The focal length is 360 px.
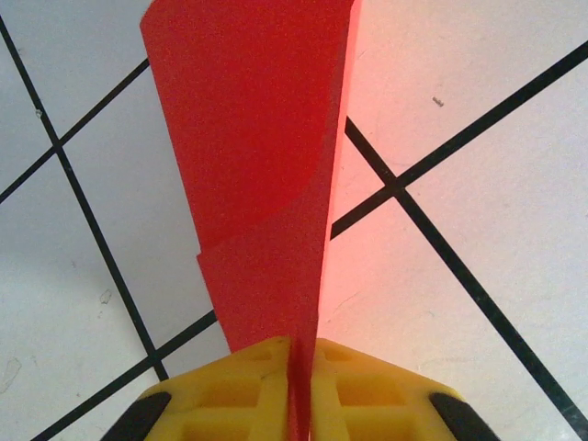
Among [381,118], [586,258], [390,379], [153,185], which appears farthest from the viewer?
[153,185]

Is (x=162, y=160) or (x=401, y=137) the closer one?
(x=401, y=137)

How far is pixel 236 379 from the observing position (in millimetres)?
72

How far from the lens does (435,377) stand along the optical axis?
0.098m

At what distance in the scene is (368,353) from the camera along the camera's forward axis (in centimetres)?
10.5

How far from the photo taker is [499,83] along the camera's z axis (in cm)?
10.3

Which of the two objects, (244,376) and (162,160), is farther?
(162,160)

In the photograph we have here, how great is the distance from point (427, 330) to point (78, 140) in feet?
0.498

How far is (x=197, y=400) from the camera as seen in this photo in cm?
6.3

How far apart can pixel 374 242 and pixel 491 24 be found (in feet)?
0.237

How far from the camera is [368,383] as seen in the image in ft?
0.236

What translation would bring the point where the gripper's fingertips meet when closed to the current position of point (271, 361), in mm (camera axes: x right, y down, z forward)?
(-6, -5, -17)

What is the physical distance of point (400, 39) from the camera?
0.372 ft

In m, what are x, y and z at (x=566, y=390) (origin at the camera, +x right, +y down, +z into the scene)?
(0.068, 0.041, 0.089)

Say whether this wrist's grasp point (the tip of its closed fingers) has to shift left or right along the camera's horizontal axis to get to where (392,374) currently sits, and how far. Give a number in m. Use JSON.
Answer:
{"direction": "right", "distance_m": 0.019}

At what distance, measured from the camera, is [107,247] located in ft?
0.457

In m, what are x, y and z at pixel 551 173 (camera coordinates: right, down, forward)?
(0.069, -0.013, 0.096)

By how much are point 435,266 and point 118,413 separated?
0.393 feet

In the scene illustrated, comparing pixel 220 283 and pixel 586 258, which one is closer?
pixel 586 258

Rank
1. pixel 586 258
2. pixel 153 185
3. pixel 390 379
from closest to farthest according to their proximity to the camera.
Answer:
1. pixel 390 379
2. pixel 586 258
3. pixel 153 185

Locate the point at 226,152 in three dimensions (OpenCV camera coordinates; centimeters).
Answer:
(-2.2, -2.4, 12.2)

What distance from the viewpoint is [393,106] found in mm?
111

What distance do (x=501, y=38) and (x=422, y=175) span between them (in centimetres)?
4.5

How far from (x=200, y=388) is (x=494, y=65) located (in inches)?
4.45

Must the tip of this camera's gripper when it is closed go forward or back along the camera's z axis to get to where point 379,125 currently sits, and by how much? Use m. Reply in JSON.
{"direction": "forward", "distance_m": 0.018}

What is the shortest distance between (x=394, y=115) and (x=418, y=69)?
16 mm

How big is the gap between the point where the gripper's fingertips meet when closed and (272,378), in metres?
0.025
